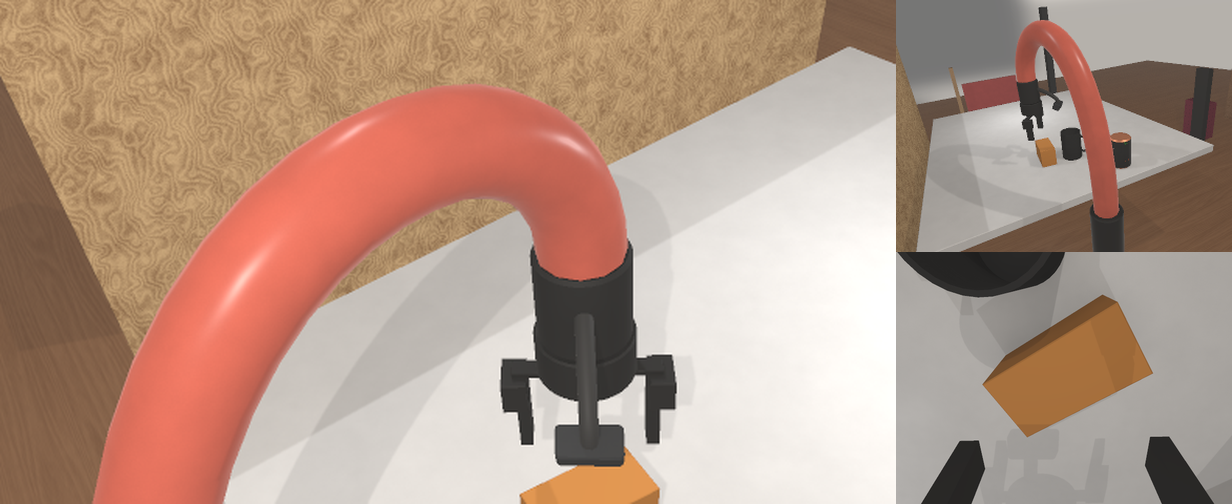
The camera sees the block @ <1068, 366> at a depth of 15 centimeters.
The 3D distance between the spot at <1041, 316> and the block @ <1068, 366> comes to 8 centimeters.
Comparing the spot at <1165, 427> with the spot at <1041, 316>, the object at greater depth is the spot at <1165, 427>.
Looking at the spot at <916, 269> and the spot at <926, 359>, the one further back is the spot at <926, 359>.
